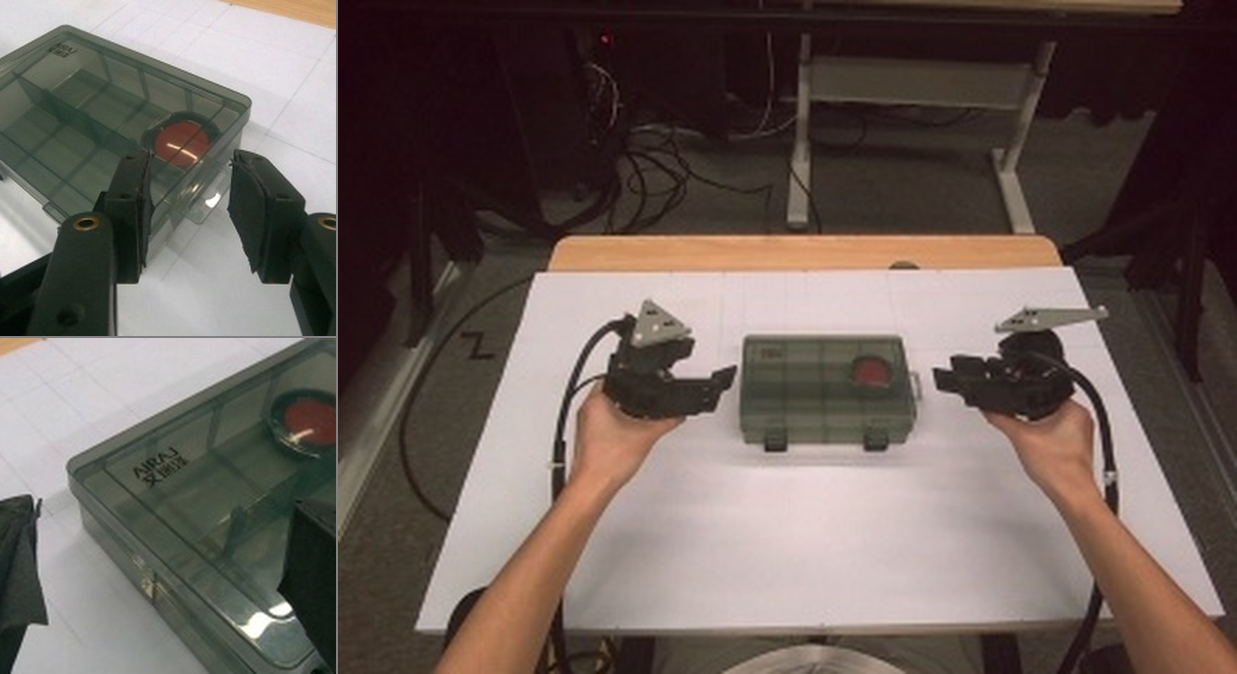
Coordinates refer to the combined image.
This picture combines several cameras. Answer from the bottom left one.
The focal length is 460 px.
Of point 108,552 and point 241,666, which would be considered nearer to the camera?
point 241,666

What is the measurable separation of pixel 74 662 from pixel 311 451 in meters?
0.179

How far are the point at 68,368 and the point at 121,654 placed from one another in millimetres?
218

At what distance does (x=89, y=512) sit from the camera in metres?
0.213

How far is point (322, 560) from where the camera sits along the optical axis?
90mm

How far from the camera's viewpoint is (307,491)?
10.35 inches

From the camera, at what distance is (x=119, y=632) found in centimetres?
21.4

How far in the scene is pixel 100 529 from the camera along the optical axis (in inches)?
9.08

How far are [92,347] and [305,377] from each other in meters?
0.159

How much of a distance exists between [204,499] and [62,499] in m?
0.084

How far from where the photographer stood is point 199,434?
0.877 feet

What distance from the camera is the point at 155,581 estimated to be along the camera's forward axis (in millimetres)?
194

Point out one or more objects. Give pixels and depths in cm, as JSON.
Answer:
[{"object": "box", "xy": [259, 455], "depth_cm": 28.7}]

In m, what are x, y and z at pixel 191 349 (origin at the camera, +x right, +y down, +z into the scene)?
(0.017, -0.121, 0.360)

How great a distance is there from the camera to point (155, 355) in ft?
1.153

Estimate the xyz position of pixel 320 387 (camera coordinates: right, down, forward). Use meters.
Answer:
(0.099, -0.078, 0.315)

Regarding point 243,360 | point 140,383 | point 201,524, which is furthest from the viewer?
point 243,360

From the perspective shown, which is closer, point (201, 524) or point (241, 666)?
point (241, 666)
